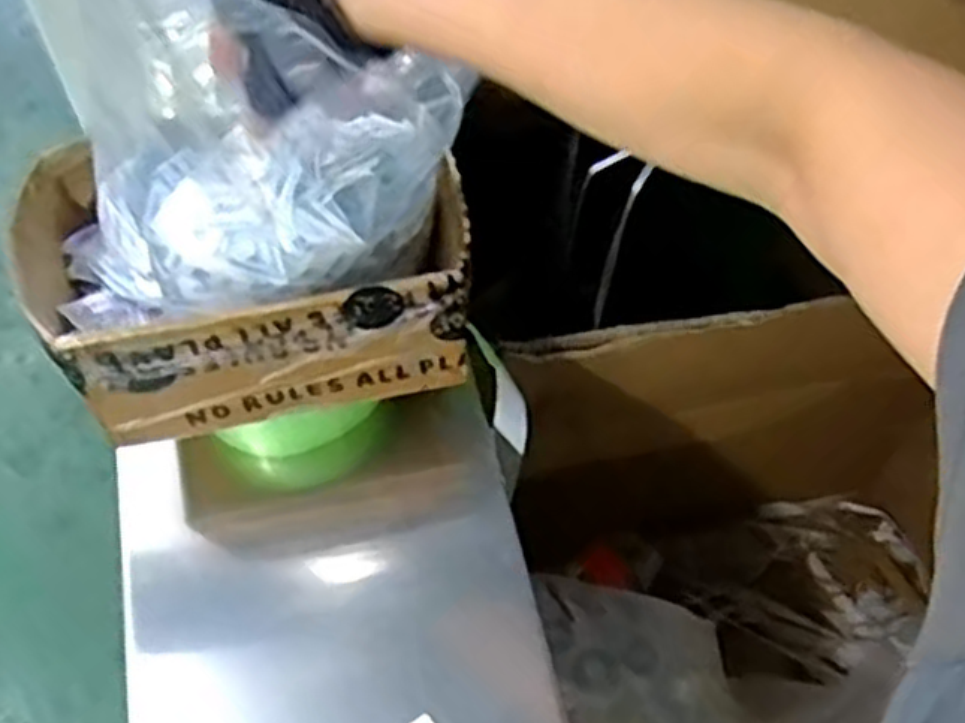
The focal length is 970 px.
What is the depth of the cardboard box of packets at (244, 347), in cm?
57.4
